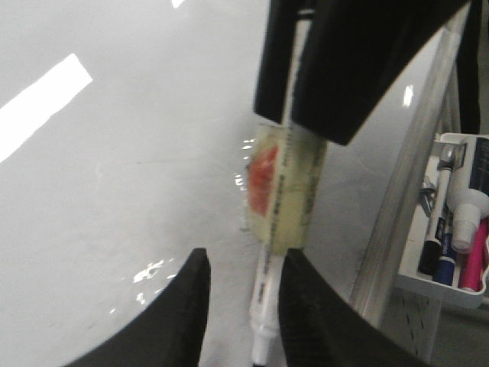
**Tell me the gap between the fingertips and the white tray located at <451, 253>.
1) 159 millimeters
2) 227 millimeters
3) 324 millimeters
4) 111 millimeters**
3) 324 millimeters

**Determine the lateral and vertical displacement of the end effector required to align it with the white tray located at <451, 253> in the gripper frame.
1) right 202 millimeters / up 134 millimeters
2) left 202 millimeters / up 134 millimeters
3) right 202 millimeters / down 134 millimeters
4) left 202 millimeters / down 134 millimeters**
3) right 202 millimeters / down 134 millimeters

